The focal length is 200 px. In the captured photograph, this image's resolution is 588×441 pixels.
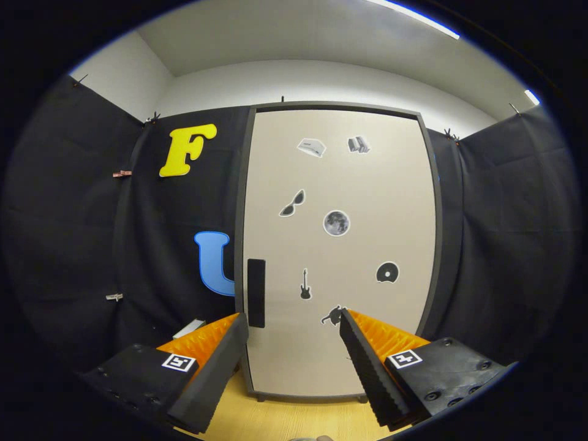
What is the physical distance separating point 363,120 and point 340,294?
1.190 feet

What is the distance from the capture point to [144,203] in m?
0.747

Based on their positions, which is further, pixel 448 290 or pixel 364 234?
pixel 448 290

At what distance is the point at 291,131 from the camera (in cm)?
34.2

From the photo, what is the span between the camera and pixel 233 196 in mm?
762

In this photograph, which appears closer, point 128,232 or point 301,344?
point 301,344

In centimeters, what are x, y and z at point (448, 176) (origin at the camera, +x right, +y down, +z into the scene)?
(75.6, -26.1, 75.2)

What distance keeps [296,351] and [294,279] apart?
0.170 m

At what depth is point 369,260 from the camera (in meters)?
0.297

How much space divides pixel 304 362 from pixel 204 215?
689mm

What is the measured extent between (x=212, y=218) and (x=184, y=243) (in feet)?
0.584

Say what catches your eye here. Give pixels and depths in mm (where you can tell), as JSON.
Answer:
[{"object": "light wooden tabletop", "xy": [288, 419]}, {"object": "tall beige cabinet", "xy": [339, 245], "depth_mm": 308}, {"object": "black vertical handle", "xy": [256, 293], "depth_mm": 319}]

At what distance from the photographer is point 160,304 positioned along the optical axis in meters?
0.720

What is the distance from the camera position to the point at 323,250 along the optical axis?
0.311 m

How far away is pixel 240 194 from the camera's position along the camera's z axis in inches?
13.58

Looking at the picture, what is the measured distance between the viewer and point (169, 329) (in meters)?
0.709

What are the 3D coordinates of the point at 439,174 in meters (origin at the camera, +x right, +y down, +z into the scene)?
(0.697, -0.260, 0.758)
